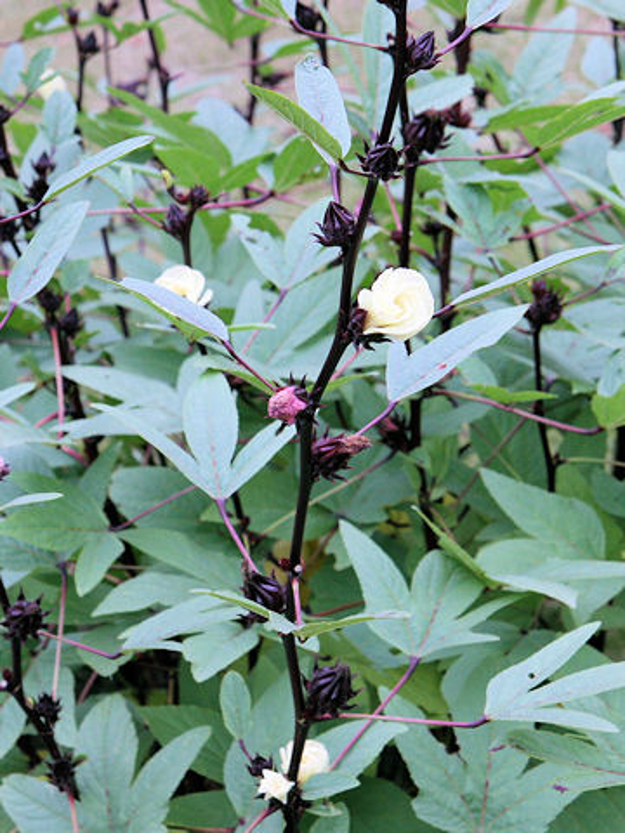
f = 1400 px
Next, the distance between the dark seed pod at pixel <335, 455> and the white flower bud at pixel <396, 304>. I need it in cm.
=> approx. 9.4 cm
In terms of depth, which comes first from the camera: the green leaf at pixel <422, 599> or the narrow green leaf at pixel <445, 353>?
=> the narrow green leaf
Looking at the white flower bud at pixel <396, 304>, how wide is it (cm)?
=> approx. 4.3 cm
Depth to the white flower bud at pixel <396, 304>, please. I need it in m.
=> approx. 0.782 m
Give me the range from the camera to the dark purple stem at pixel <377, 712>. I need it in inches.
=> approx. 35.6 in
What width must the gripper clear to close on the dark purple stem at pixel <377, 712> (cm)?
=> approx. 0.3 cm
